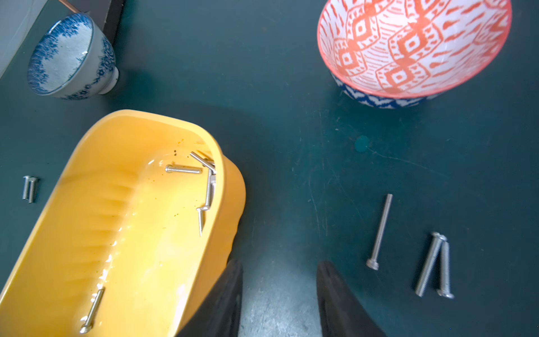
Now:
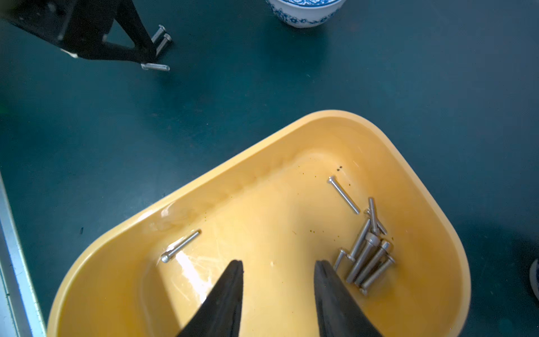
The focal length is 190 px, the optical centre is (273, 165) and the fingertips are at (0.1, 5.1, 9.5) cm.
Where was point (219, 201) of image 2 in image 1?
[100, 254]
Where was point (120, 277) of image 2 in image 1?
out of view
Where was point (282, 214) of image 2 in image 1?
[152, 223]
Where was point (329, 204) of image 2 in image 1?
[179, 185]
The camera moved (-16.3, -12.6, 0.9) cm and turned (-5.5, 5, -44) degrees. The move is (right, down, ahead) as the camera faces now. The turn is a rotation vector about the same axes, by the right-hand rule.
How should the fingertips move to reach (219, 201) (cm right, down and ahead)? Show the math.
Same point in image 1: (100, 254)
Lens distortion: small
Without the rotation = (100, 254) rotated by (5.5, -5, 44) degrees = (61, 80)
Disparity in x = 61 − 219 = -158 px
Pixels from centre = 61 − 273 = -212 px
Depth = (focal length × move right − pixels from centre × move ahead) ÷ disparity = (190 × (-16.3) − (-212) × 0.9) ÷ (-158) = (-3097 − (-190.8)) ÷ (-158) = -2906.2 ÷ (-158) = 18.4 cm
Right of the camera ≈ -5.2 cm
Down from the camera ≈ 3.3 cm
Offset = (right, down, depth) − fingertips = (-5.2, 3.3, 18.4) − (0.1, 5.1, 9.5) = (-5.3, -1.8, 8.9) cm
Between the fingers? no
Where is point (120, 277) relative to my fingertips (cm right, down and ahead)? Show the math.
Same point in image 1: out of view, so can't triangulate
Depth by eye ≈ 15.0 cm
Right of the camera ≈ -12.2 cm
Down from the camera ≈ 8.3 cm
Offset = (right, down, depth) − fingertips = (-12.2, 8.3, 15.0) − (0.1, 5.1, 9.5) = (-12.3, 3.2, 5.5) cm
Between the fingers? no
